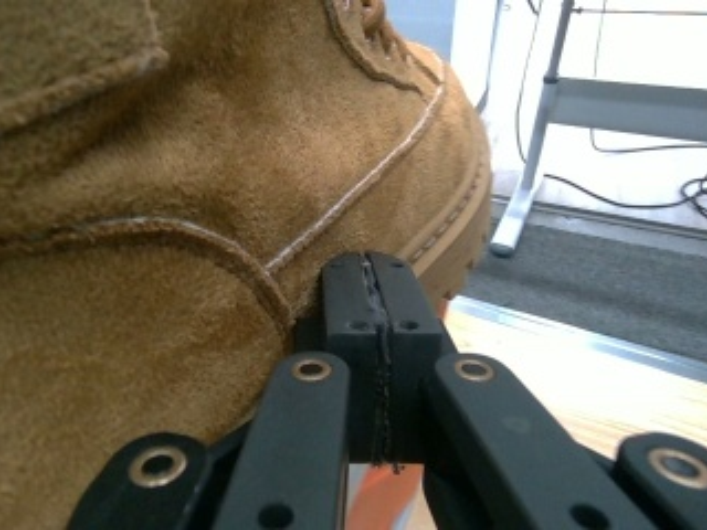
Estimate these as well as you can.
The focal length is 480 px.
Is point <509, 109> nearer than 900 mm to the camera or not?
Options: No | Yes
No
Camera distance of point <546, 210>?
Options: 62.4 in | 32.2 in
62.4 in
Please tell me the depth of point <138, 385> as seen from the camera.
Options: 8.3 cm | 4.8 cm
8.3 cm
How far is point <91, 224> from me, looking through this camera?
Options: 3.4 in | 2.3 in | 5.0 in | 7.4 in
3.4 in
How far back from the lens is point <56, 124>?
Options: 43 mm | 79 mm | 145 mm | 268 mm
79 mm
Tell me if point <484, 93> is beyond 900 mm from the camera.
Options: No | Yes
Yes
